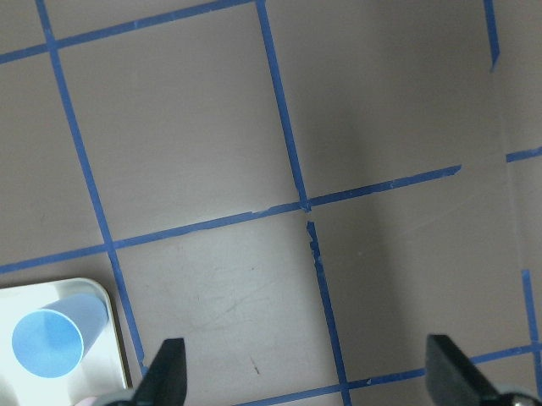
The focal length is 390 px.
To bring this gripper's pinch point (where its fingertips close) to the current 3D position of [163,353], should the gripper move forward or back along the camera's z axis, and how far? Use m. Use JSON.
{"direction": "back", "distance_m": 0.028}

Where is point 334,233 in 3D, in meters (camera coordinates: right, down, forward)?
(0.072, 0.035, 0.468)

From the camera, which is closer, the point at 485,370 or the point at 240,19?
the point at 240,19

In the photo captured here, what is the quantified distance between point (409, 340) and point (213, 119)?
0.357 metres

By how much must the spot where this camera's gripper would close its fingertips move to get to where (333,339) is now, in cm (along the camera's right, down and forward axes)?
(6.2, 11.0, 32.5)

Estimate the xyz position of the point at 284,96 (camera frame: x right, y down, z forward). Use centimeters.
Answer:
(1.3, -12.4, 44.8)

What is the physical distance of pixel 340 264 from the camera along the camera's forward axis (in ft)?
1.552

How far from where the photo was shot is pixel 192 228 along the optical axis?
0.469 metres

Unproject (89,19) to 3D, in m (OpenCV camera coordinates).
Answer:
(-0.206, -0.207, 0.439)

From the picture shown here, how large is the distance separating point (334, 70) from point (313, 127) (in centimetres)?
6.7

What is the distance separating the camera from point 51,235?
1.549 feet

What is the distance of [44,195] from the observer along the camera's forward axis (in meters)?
0.466

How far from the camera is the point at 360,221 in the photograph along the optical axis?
18.34 inches

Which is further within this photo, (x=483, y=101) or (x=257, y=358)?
(x=257, y=358)

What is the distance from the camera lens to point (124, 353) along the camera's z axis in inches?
19.35

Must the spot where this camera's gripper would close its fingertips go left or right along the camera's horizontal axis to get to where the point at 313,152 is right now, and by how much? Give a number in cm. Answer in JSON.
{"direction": "right", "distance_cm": 3.4}

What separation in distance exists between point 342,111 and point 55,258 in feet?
1.264

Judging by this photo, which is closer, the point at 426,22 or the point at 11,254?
the point at 426,22

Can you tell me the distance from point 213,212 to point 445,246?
0.279 metres

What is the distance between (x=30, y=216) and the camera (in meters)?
0.470

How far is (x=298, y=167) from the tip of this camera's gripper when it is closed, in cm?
31.5

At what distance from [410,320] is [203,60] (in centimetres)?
39.5

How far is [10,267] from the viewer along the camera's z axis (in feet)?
1.569

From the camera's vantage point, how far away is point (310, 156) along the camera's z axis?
0.456 meters

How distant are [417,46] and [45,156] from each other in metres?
0.446
